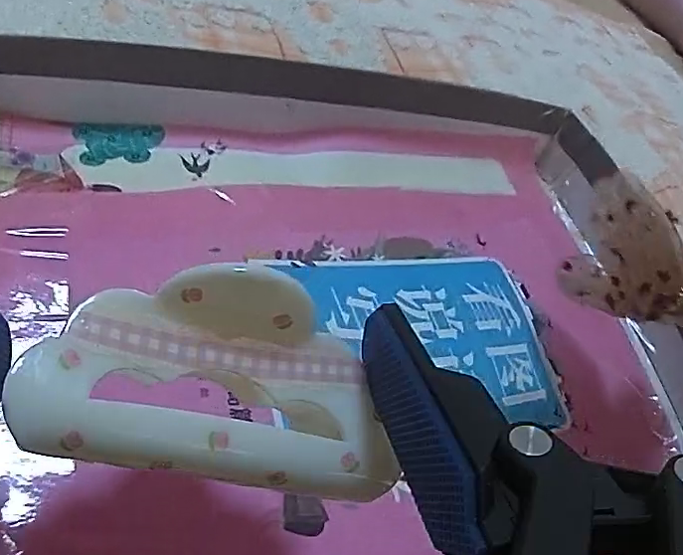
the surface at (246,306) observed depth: 4.2 inches
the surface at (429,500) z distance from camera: 3.4 inches
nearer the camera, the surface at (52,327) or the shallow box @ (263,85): the surface at (52,327)
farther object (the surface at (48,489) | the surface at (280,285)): the surface at (48,489)
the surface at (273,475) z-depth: 4.0 inches
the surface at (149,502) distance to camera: 5.9 inches
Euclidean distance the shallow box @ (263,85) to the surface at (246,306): 6.3 inches
